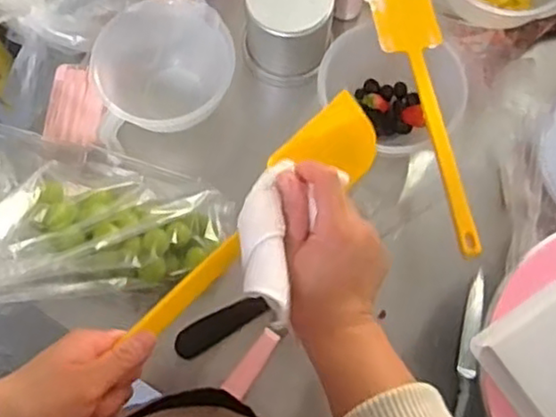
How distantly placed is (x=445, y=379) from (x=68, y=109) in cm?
51.1

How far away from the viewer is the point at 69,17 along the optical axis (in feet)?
2.379

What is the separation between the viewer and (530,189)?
0.743m

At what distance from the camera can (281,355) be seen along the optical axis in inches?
27.94

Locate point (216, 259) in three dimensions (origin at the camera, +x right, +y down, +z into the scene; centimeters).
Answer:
(-4.8, 3.8, 52.2)

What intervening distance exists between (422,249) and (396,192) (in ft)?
0.313

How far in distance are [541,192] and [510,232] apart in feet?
0.178

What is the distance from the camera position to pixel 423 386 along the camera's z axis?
48.1 cm

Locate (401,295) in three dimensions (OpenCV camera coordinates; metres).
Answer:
(0.149, 0.103, 0.833)

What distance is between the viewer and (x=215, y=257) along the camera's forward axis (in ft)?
1.721

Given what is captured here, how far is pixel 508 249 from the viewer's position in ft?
2.457

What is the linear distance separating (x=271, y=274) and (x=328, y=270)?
0.146ft

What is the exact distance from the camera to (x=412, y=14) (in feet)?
2.387

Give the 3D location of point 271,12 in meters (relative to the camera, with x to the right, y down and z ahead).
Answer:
(-0.008, -0.220, 0.726)

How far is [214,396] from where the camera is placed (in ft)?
1.959

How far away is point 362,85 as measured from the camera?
31.64 inches
